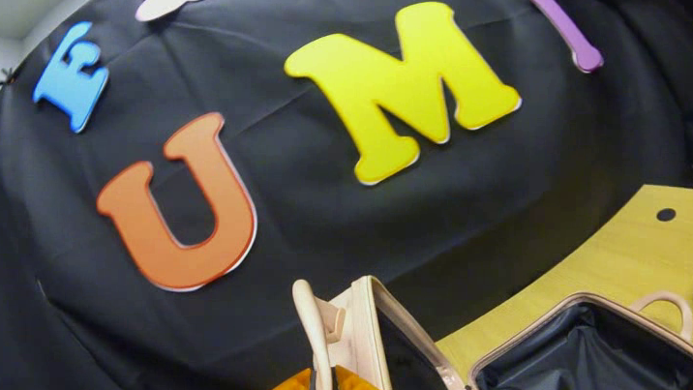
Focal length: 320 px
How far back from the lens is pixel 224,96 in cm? 45.4 cm.
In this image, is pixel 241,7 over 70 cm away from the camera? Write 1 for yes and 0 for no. 0
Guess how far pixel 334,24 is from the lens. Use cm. 45.7 cm.
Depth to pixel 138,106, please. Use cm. 45.2 cm.
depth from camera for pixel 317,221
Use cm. 45.0 cm.
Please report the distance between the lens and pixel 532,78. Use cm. 46.5 cm.
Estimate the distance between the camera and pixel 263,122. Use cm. 45.3 cm.
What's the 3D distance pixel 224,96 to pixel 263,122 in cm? 9.2 cm.
